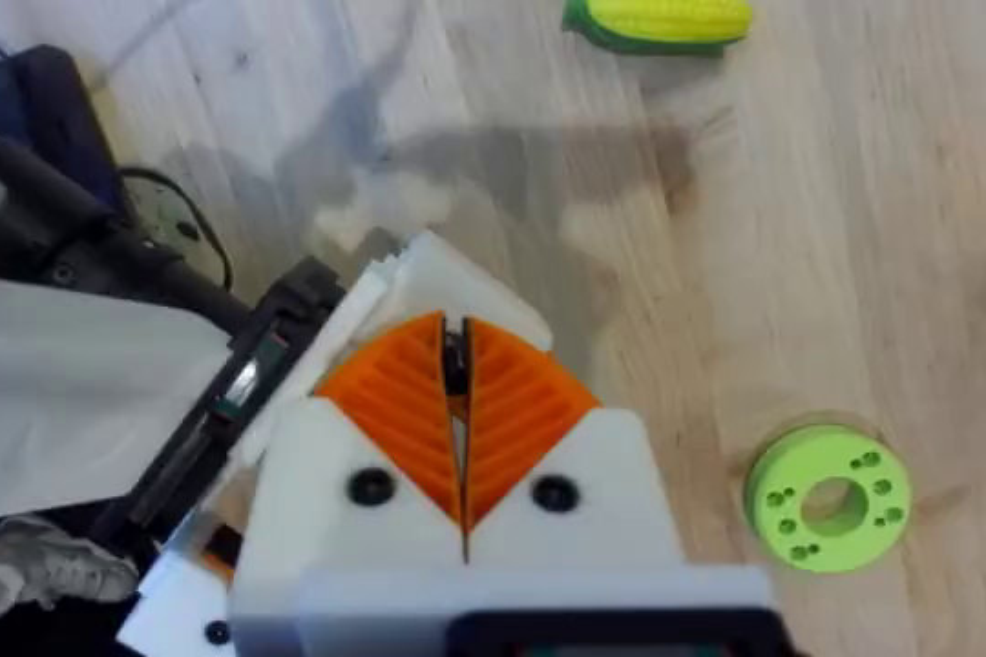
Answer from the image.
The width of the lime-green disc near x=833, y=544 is 91 mm.
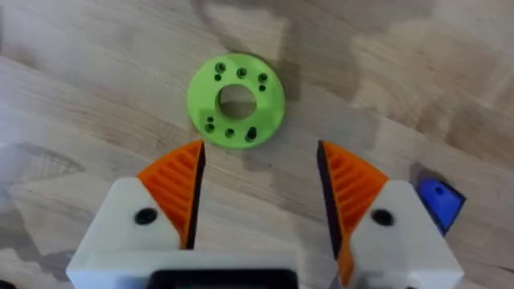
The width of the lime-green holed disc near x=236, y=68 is 87 mm.
